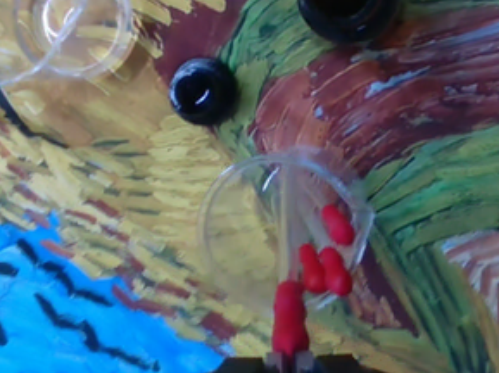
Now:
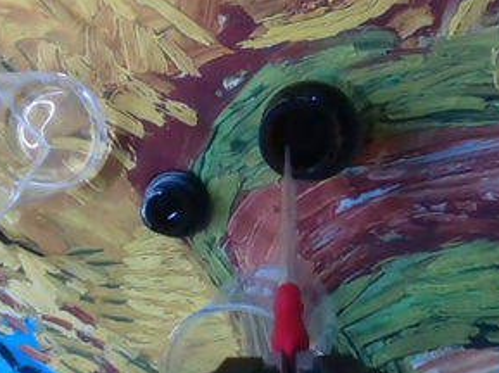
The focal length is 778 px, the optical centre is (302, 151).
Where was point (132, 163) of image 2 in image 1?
[158, 51]
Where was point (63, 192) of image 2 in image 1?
[87, 82]
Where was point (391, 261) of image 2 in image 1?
[421, 145]
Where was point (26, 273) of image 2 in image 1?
[49, 167]
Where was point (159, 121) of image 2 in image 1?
[187, 8]
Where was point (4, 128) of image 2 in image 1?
[28, 17]
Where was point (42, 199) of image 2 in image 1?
[66, 88]
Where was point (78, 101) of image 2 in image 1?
out of view
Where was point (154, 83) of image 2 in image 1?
out of view
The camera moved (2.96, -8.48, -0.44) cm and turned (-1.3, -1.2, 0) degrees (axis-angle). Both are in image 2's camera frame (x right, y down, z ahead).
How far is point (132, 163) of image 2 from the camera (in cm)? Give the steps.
In image 1: (158, 51)
Lens distortion: small
Corrected for the turn = (158, 51) rotated by (1.3, 1.2, 0) degrees = (174, 33)
Parallax in y = 33 - 163 = -130 px
Pixels from centre = 33 - 151 = -118 px
Depth = (focal length * move down - pixels from centre * move ahead) / parallax = (778 * (-8.48) - (-118) * (-0.44)) / (-130) = (-6597.44 - 51.92) / (-130) = -6649.36 / (-130) = 51.1 cm
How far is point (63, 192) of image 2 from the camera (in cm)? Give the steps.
In image 1: (87, 82)
Lens distortion: small
Corrected for the turn = (87, 82) rotated by (1.3, 1.2, 0) degrees = (104, 65)
Parallax in y = 65 - 192 = -127 px
Pixels from centre = 65 - 151 = -86 px
Depth = (focal length * move down - pixels from centre * move ahead) / parallax = (778 * (-8.48) - (-86) * (-0.44)) / (-127) = (-6597.44 - 37.84) / (-127) = -6635.28 / (-127) = 52.2 cm
